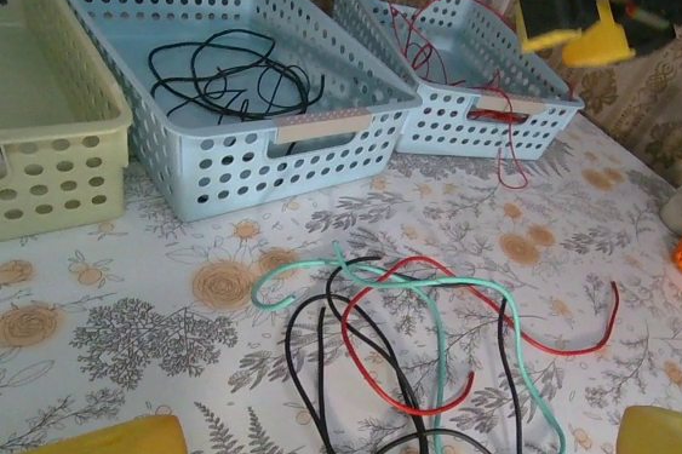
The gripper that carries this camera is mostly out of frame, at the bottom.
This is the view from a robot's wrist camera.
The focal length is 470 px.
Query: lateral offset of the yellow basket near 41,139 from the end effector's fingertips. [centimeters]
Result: 18.0 centimeters left
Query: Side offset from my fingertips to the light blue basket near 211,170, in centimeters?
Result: 12.0 centimeters left
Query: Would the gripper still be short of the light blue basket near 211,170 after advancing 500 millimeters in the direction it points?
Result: no
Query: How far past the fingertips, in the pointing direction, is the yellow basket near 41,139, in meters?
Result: 0.170 meters
